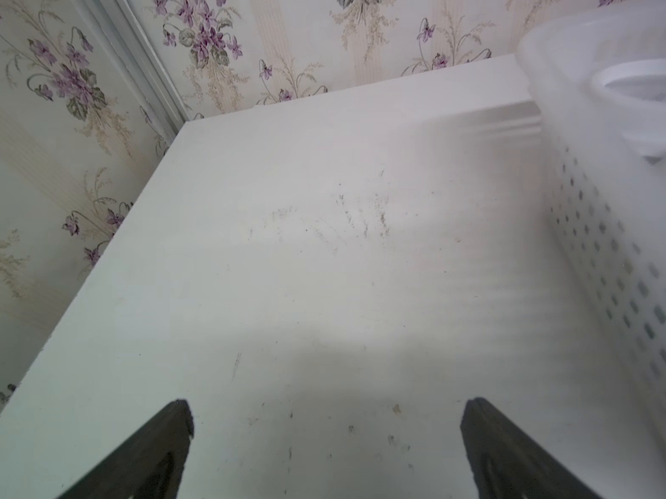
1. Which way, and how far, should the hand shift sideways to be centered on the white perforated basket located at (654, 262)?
9.0 centimeters right
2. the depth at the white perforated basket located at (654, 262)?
around 7.9 centimeters
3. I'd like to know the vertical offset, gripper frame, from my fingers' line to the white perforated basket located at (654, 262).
5.0 centimeters up
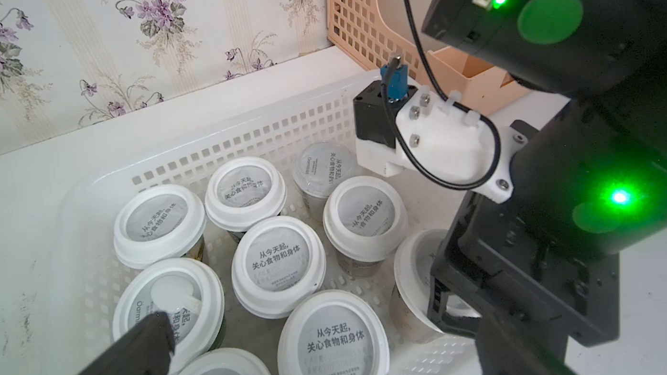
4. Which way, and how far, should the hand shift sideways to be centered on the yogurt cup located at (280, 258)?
3.6 centimeters left
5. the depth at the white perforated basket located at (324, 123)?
around 35.5 centimeters
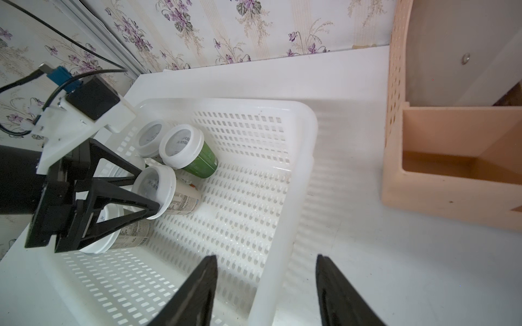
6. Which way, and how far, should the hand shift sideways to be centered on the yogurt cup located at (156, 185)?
15.4 centimeters left
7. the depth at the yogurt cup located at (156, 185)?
around 26.4 centimeters
